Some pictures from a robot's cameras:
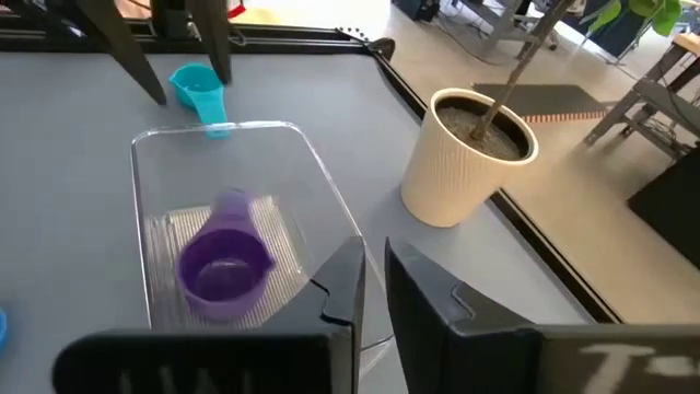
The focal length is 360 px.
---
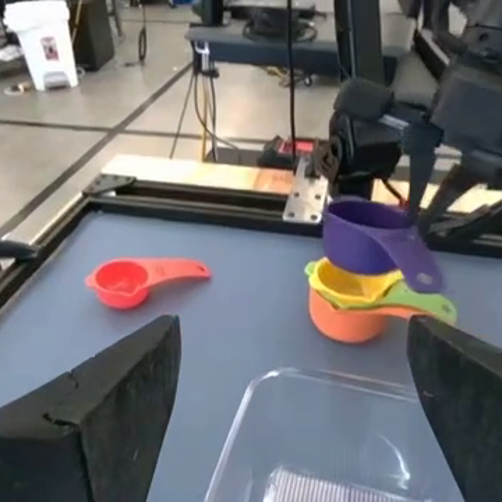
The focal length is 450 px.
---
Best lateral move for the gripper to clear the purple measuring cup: left.
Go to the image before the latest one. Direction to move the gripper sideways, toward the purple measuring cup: left.
